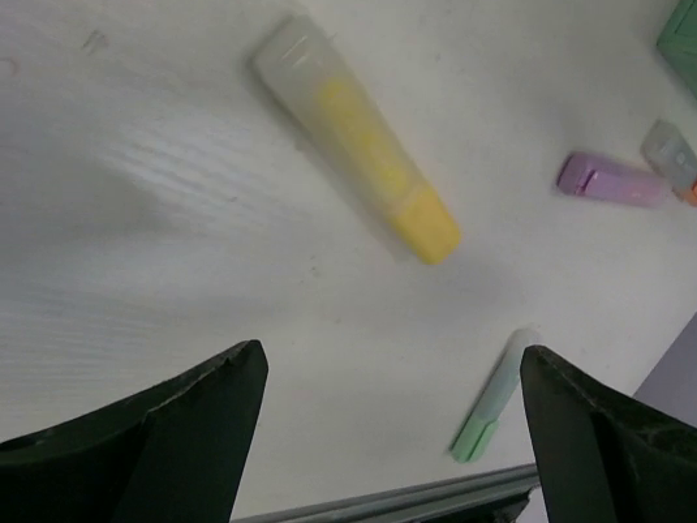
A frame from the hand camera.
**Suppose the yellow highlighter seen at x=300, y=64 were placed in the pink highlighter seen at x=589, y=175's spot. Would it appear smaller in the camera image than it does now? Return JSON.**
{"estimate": "yes"}

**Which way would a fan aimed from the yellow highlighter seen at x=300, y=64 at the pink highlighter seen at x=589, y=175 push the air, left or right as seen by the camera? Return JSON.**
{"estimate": "right"}

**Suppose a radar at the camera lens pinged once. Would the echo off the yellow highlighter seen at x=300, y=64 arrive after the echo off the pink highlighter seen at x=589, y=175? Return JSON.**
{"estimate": "no"}

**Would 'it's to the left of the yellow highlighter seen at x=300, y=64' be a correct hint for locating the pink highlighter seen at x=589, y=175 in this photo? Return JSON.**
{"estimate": "no"}

